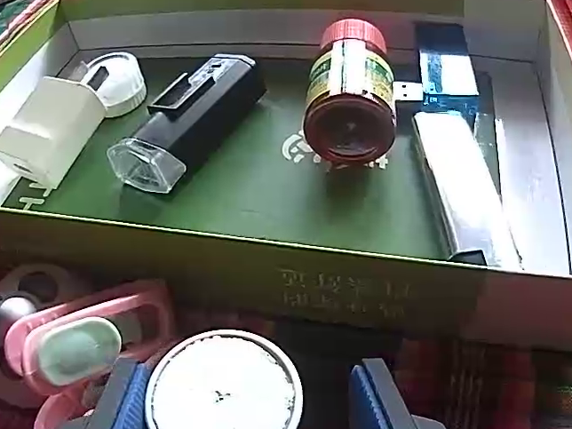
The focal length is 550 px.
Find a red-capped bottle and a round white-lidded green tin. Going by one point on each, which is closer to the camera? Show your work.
Red-capped bottle: at (351, 99), depth ≈ 17.1 cm
Round white-lidded green tin: at (224, 409), depth ≈ 11.6 cm
Comparison: 11.6 < 17.1
Closer to the camera: round white-lidded green tin
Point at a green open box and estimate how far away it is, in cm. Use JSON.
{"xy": [178, 254], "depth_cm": 14.6}
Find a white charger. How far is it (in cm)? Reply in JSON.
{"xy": [49, 130], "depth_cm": 20.0}
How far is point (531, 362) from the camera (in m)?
0.135
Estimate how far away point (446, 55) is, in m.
0.202
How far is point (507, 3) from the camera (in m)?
0.200
